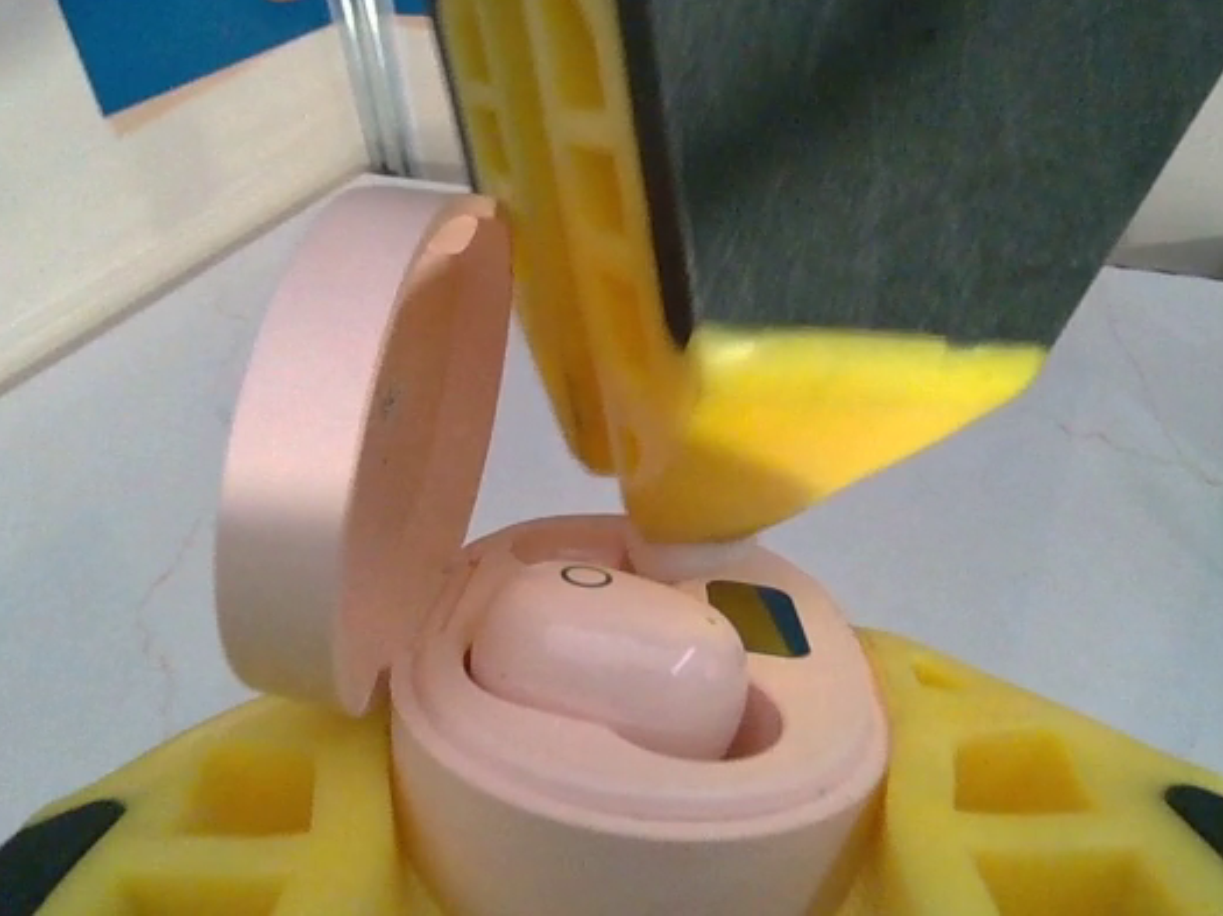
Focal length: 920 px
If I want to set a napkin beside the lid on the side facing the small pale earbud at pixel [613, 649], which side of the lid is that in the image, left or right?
Right.
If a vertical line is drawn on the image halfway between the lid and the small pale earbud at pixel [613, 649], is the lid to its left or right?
Left.
